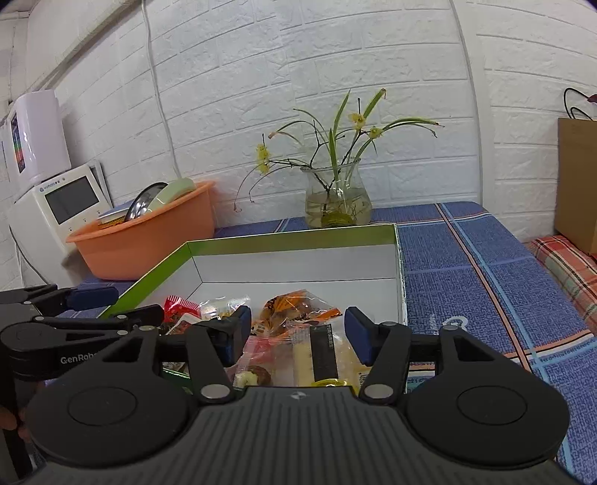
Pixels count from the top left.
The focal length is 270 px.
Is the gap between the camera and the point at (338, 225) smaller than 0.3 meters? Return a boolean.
False

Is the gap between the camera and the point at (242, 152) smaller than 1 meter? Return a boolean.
True

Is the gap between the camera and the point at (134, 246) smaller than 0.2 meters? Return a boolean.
False

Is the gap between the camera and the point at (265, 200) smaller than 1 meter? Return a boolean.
True

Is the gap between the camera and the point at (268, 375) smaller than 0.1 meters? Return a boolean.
False

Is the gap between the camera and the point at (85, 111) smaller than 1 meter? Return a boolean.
True

